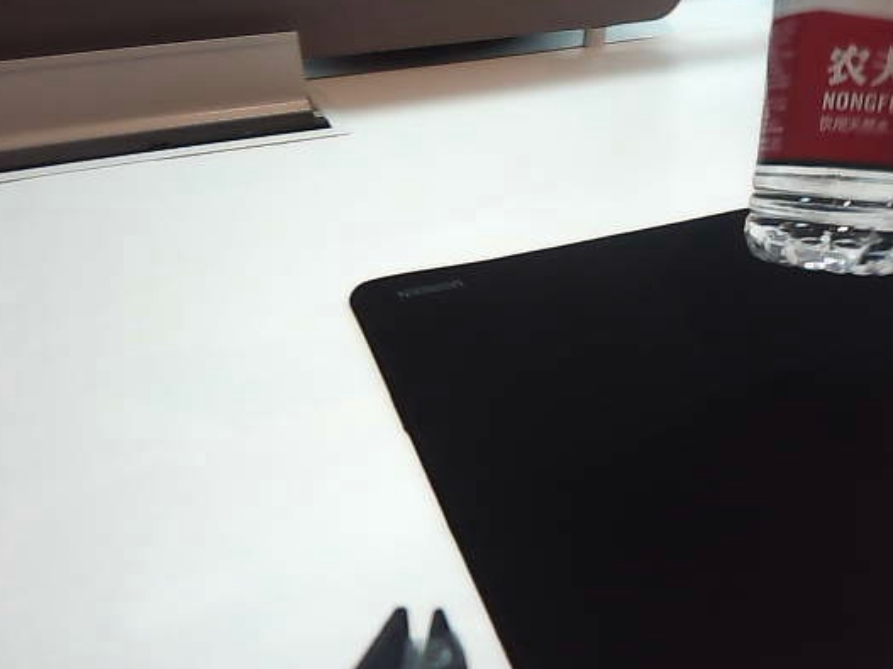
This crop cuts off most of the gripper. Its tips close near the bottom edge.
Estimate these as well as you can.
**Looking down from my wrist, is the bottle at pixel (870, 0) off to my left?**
No.

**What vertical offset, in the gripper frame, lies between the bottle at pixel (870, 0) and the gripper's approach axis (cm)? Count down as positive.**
-5.1

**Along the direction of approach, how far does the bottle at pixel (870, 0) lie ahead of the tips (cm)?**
21.5

